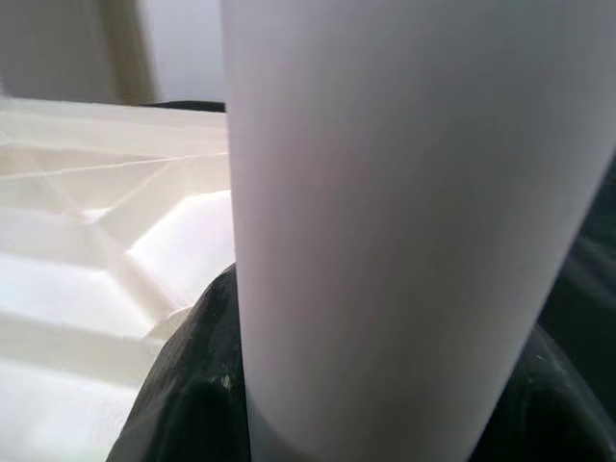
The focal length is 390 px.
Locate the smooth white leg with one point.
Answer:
[404, 213]

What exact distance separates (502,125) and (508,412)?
0.04 meters

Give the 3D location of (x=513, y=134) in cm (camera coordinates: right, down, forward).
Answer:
(2.5, -1.1, 4.7)

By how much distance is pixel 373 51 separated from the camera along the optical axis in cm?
4.3

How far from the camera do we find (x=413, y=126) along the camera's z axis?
0.151ft

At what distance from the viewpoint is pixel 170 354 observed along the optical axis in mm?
61

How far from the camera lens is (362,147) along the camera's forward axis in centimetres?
4.8

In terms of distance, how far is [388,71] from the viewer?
0.04 meters

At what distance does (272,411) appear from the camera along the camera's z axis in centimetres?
5.8

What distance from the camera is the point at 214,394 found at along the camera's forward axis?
2.18 inches

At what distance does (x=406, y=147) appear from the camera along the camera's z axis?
0.05m

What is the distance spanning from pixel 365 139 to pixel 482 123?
0.01m

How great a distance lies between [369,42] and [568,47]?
0.074ft

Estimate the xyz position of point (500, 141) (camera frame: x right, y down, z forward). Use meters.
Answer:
(0.023, -0.010, 0.047)
